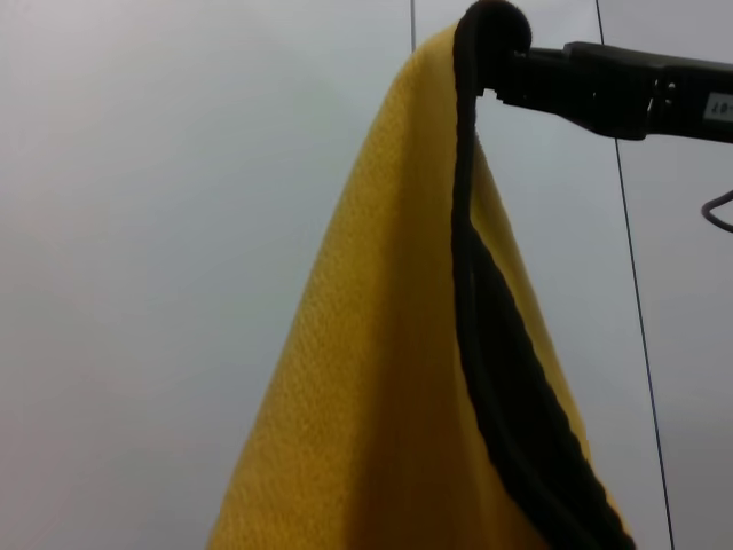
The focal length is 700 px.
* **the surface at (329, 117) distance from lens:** 62.4 centimeters
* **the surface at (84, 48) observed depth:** 51.7 centimeters
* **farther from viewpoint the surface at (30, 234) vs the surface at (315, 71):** the surface at (315, 71)
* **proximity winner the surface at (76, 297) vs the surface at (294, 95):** the surface at (76, 297)
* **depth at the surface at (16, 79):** 48.5 centimeters
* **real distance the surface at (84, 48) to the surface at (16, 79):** 5.6 centimeters
